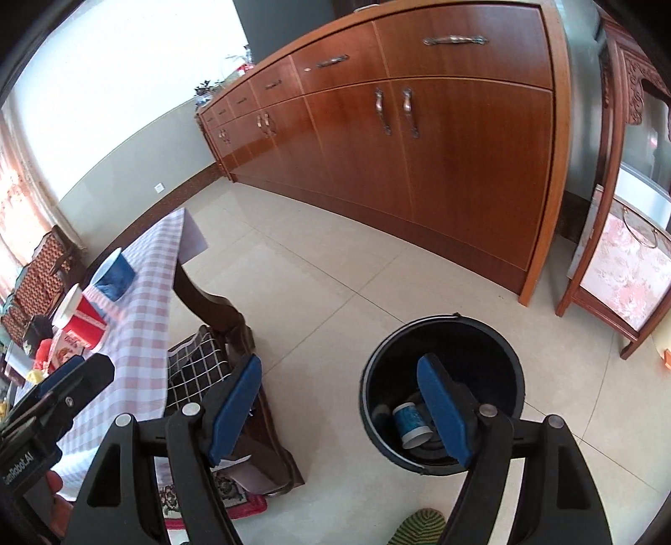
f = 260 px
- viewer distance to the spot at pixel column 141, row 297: 28.1 cm
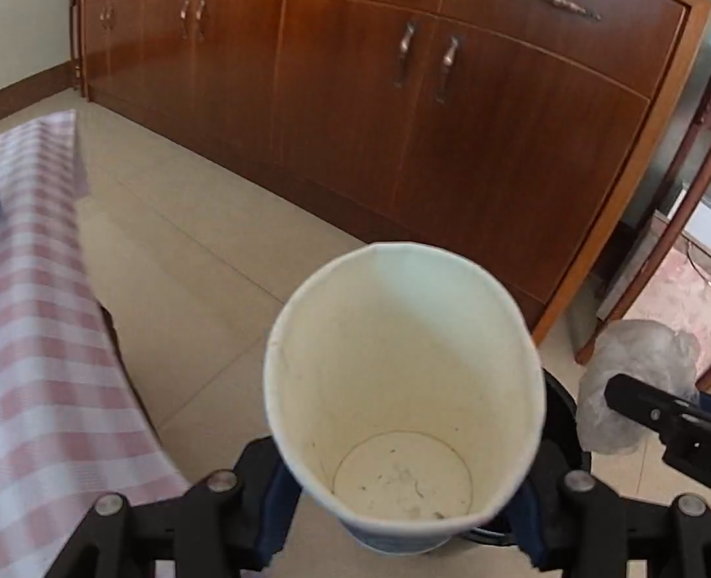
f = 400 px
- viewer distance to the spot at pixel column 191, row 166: 116.0 cm
